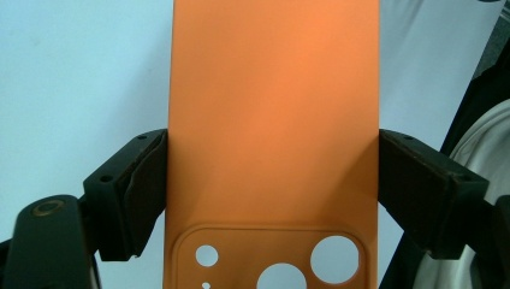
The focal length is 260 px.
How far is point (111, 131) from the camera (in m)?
0.21
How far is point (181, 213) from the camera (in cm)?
8.2
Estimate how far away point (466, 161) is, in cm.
28.8
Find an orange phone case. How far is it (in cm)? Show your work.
Location: (273, 124)
Endpoints: (170, 144), (377, 144)
Apparent span = 377 - 170 = 207 px
Actual span ≈ 6.7 cm
Distance = focal length × actual span / apparent span = 260 × 6.7 / 207 = 8.4 cm
